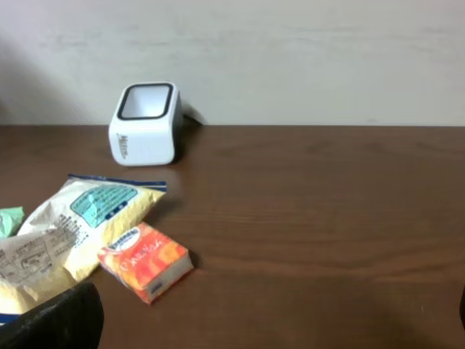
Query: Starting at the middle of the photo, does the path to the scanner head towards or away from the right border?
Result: away from
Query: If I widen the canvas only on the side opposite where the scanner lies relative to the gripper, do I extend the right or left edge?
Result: right
